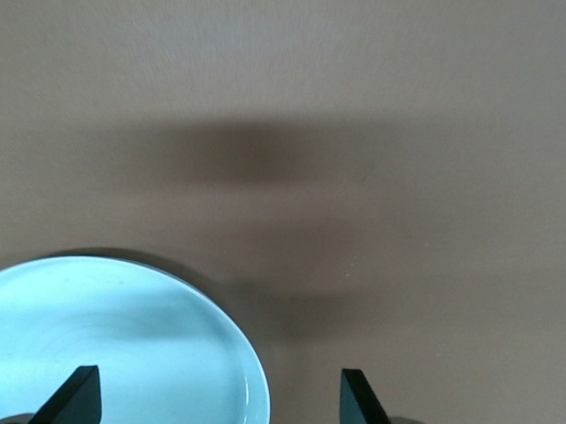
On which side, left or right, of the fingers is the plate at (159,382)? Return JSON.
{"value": "left"}
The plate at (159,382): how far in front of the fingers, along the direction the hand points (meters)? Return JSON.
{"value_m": 0.065}
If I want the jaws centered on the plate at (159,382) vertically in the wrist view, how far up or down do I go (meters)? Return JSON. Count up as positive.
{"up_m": -0.035}
